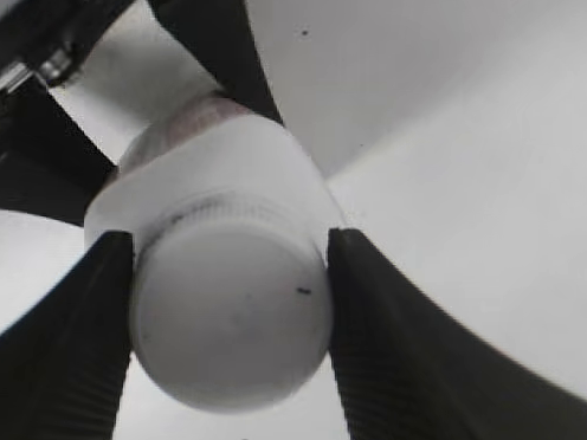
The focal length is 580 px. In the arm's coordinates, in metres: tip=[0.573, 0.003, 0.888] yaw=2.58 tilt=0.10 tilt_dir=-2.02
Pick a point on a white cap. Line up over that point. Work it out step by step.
White cap: pixel (230, 317)
Spot straight below the gripper: (232, 274)
Offset right in the picture ≈ 0.000 m
Offset up in the picture ≈ -0.002 m
Picture right, in the arm's axes = (cos(yaw), sin(yaw)) = (cos(2.58), sin(2.58)) = (-0.846, 0.533)
Picture up, in the arm's axes = (-sin(yaw), cos(yaw)) = (-0.533, -0.846)
Move = offset right * picture right + offset up * picture up = 0.000 * (-0.846, 0.533) + (-0.002) * (-0.533, -0.846) = (0.001, 0.002) m
Target = tip + move = (0.573, 0.003) + (0.001, 0.002) = (0.574, 0.005) m
Distance to move = sqrt(0.001^2 + 0.002^2) = 0.002 m
Lined up before moving (within 0.02 m)? 0.002 < 0.02, so yes
